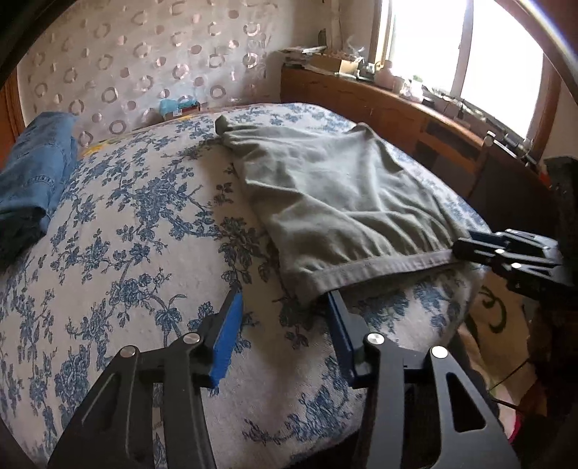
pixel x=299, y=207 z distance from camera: 14.9 centimetres
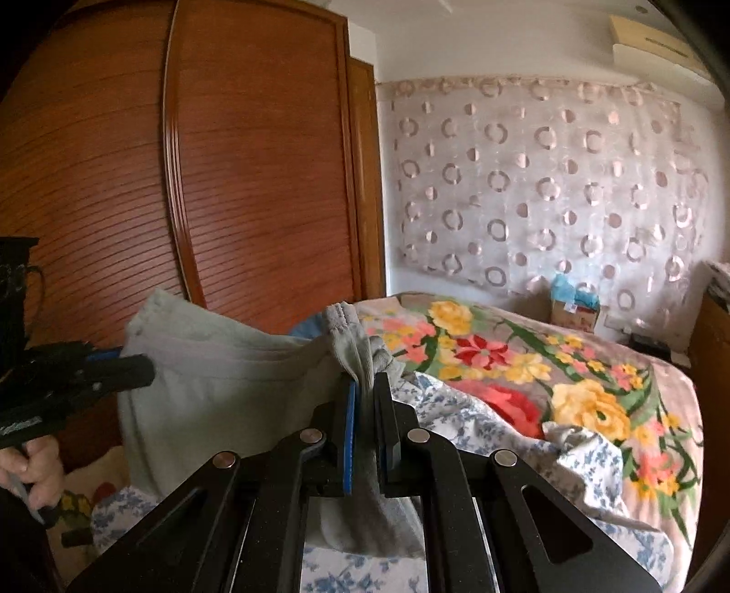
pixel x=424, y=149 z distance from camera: 158.2 centimetres
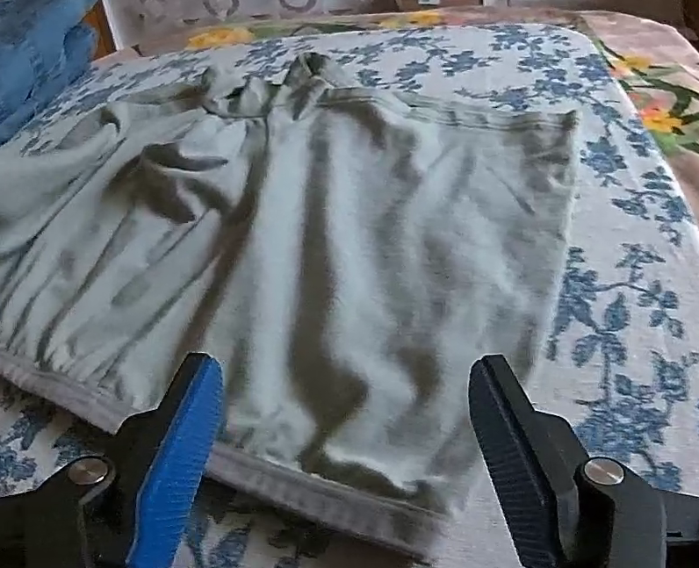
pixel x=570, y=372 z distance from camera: 18.9 centimetres
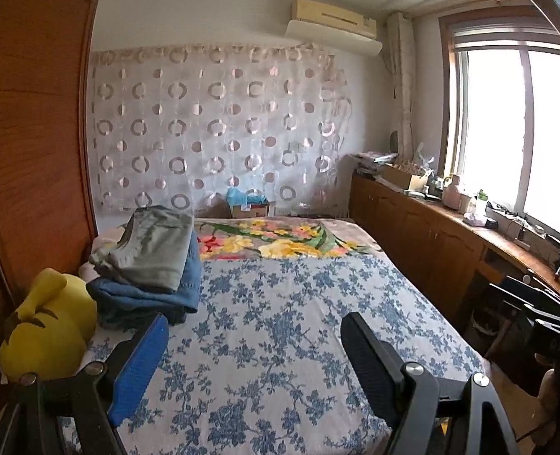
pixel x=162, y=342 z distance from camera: 9.4 centimetres
